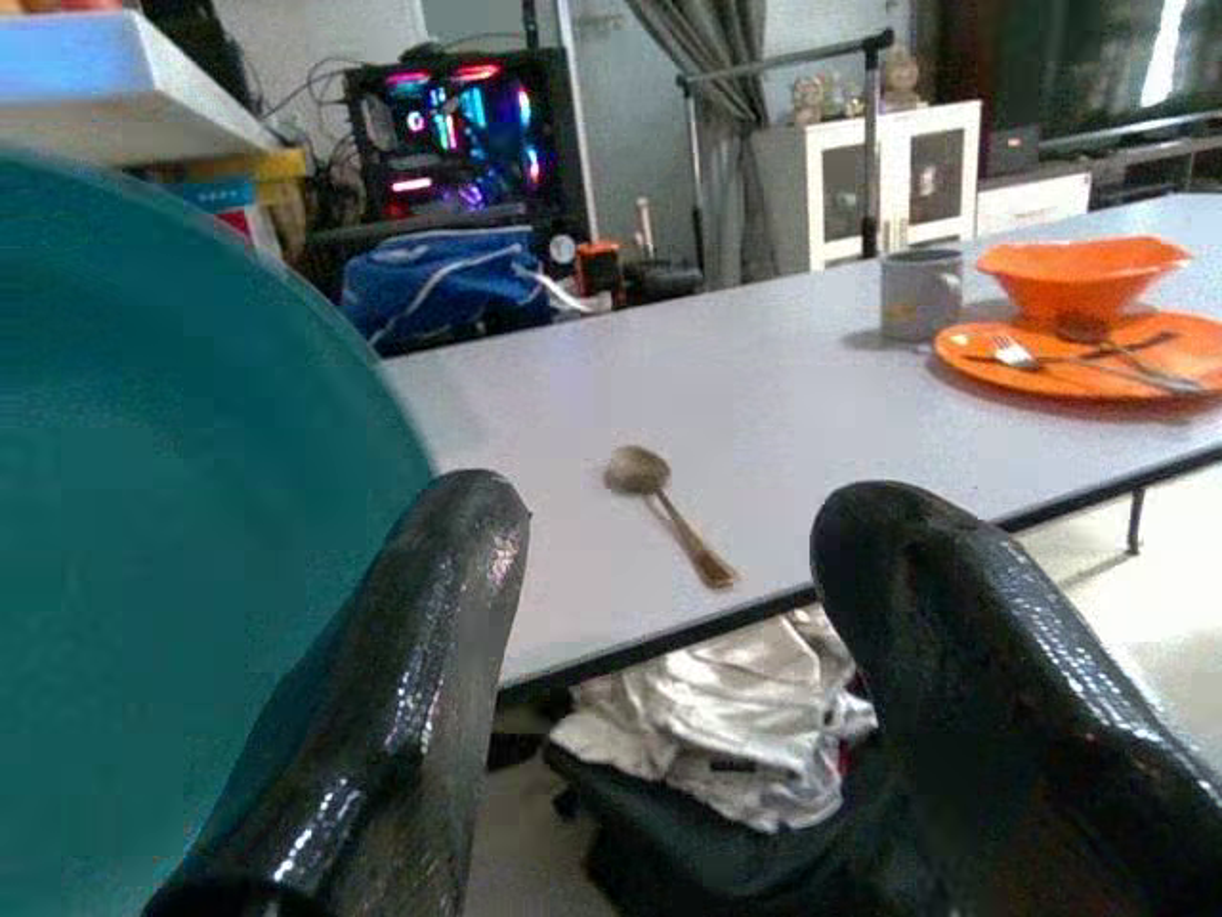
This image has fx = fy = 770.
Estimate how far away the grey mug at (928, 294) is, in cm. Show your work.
Real size ≈ 7.5 cm
Opposite edges: (881, 294), (963, 294)
Apparent size = 963 − 881 = 82 px
Distance from the camera = focal length × real size ÷ apparent size = 770 × 7.5 ÷ 82 = 70.4 cm
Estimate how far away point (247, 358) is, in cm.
17.9
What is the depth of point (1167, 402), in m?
0.54
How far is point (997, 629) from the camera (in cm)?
6.5
